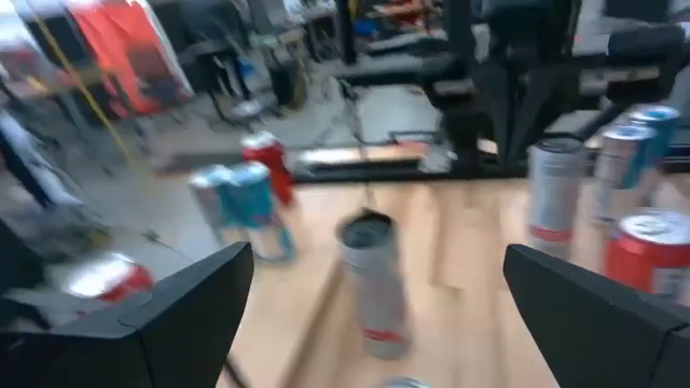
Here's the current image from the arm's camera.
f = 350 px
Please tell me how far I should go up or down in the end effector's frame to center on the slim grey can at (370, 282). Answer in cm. down by 13.0 centimeters
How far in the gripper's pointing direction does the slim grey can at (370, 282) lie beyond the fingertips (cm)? 18.2 centimeters
